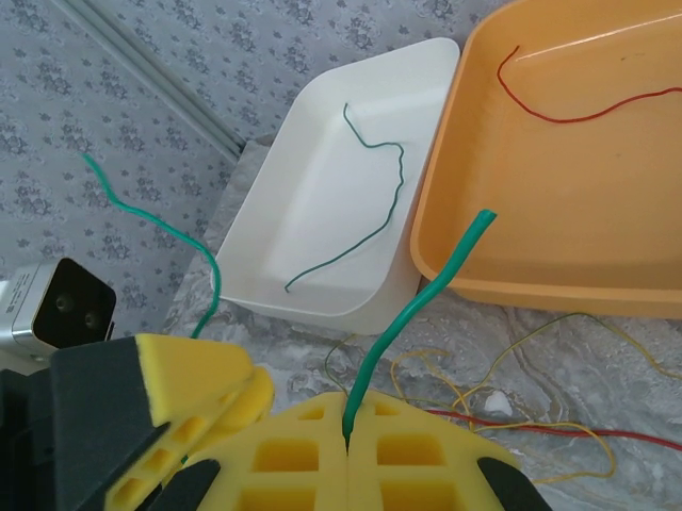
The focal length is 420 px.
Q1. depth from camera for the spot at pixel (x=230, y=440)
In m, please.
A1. 0.071 m

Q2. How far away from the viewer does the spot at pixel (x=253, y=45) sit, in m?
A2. 0.627 m

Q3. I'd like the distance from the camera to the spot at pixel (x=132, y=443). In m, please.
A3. 0.123 m

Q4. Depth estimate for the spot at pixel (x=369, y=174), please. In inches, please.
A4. 21.8 in

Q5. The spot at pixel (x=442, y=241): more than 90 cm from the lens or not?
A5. nope

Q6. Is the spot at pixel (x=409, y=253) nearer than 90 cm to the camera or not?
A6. yep

